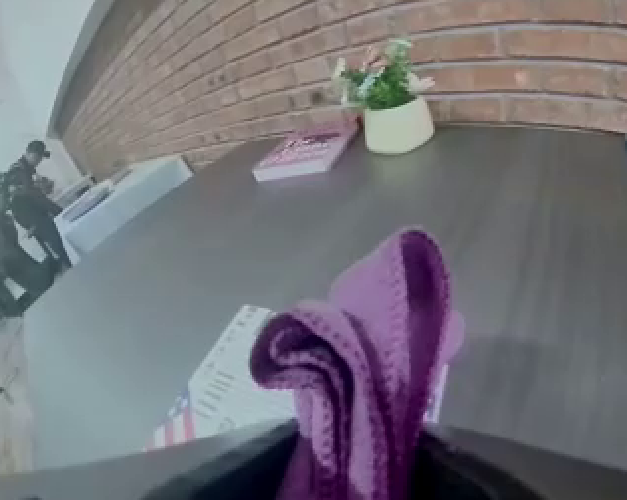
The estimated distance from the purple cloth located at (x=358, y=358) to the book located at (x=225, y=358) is 17 cm.
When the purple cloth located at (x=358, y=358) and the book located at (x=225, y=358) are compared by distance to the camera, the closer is the purple cloth.
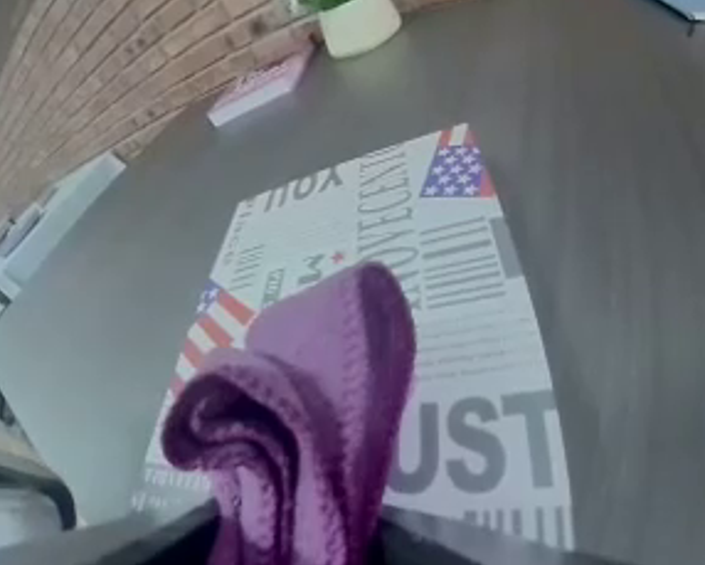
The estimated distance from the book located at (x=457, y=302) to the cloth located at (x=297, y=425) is 9 cm.
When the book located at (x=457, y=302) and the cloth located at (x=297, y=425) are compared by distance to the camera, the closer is the cloth.
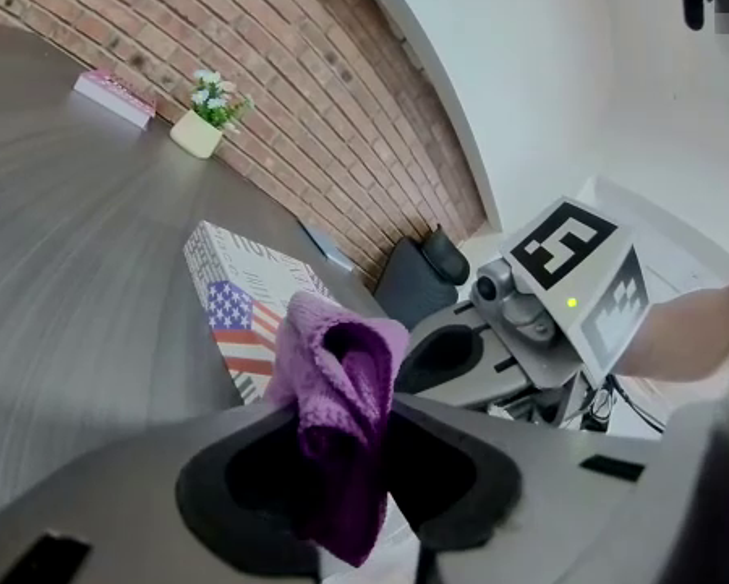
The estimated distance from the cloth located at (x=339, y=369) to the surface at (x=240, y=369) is 9 cm.
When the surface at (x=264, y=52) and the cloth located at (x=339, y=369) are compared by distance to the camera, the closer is the cloth located at (x=339, y=369).
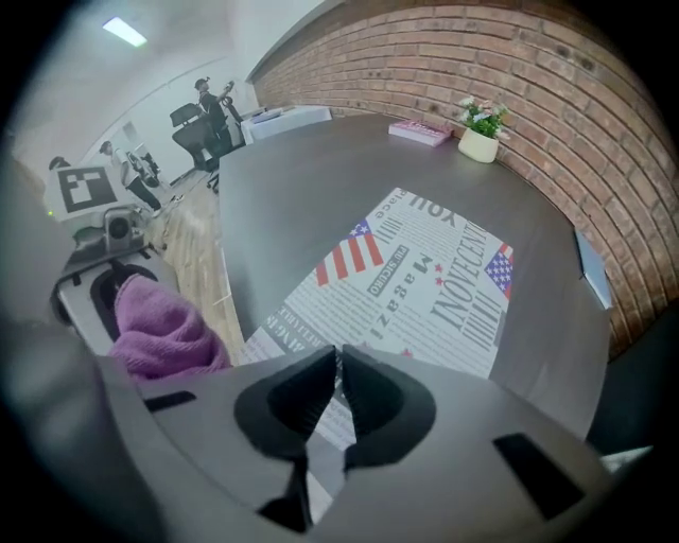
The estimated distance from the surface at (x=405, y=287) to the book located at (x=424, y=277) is 2 cm.
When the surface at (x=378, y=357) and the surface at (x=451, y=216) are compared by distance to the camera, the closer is the surface at (x=378, y=357).
